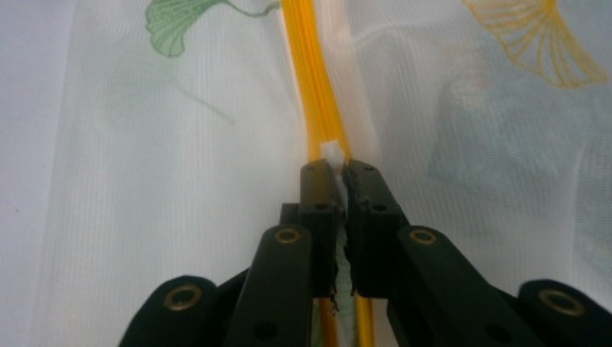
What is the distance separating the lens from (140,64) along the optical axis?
4.81 inches

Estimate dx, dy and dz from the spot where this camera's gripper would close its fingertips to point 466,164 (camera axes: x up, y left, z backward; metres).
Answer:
(0.012, -0.051, -0.003)

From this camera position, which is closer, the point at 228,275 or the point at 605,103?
the point at 228,275

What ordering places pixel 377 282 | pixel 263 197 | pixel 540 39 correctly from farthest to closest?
pixel 540 39, pixel 263 197, pixel 377 282

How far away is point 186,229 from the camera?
4.23 inches

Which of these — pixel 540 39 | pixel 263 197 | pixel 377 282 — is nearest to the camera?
pixel 377 282

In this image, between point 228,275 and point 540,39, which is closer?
point 228,275

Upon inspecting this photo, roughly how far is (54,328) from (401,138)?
125mm

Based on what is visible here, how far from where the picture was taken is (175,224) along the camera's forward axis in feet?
0.353

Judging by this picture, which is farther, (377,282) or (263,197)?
(263,197)

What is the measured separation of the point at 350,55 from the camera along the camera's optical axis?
0.110 metres

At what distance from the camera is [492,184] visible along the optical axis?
119 mm

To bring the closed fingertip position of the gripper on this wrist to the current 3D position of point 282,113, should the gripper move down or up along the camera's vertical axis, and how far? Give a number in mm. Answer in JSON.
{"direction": "up", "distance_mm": 28}

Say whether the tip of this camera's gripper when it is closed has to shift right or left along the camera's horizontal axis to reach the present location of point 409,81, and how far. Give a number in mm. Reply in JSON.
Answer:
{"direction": "right", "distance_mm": 26}

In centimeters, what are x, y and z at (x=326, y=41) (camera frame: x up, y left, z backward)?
(4.7, -0.8, -11.1)

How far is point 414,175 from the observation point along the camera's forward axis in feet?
0.332

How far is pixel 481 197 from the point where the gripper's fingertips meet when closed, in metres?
0.058

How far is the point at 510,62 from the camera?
0.128 m

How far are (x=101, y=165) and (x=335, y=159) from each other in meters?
0.082

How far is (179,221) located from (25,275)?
0.163 feet

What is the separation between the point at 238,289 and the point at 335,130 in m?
0.058

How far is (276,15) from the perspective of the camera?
0.115m

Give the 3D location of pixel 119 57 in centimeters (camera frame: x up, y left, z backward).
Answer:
(4.6, 7.3, -12.2)

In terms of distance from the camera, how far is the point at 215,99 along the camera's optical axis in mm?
104

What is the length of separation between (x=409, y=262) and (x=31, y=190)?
12.3cm

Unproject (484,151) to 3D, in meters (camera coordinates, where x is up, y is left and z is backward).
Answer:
(0.009, -0.068, -0.117)

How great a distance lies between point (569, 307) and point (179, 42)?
14.1cm
